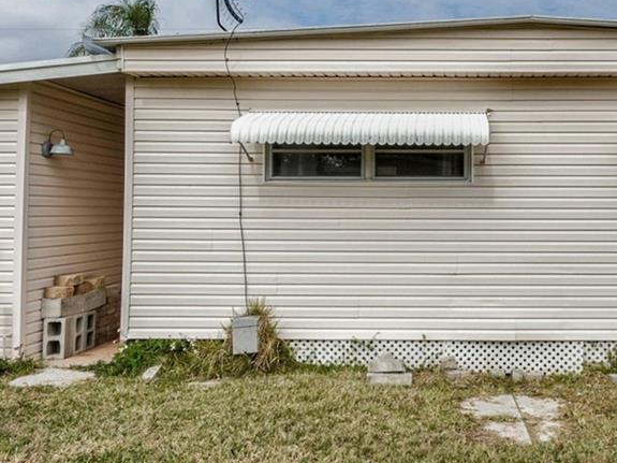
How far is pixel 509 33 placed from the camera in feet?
21.6

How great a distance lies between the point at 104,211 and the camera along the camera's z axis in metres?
9.66

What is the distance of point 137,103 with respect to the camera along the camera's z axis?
25.3 ft

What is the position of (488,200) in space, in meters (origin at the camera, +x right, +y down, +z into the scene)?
(2.03, -0.35, 6.88)

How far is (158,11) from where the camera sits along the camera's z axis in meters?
15.7

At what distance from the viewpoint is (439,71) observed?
6792mm

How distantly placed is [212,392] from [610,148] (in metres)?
4.76

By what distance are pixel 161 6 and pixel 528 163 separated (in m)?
11.5

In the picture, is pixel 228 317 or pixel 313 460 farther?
pixel 228 317

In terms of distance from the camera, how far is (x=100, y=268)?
965 centimetres

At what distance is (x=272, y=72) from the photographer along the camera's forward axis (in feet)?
23.5

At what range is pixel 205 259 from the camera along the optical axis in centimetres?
762

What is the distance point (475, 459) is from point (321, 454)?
3.63 feet

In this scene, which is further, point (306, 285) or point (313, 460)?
point (306, 285)

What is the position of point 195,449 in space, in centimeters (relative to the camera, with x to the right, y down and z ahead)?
(-72, 155, 514)

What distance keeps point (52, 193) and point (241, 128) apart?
270 centimetres

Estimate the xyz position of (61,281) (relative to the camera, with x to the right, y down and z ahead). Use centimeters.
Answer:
(-272, 53, 851)

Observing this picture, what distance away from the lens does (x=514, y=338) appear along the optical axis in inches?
271

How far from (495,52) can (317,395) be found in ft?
12.9

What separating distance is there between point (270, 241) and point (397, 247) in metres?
1.40
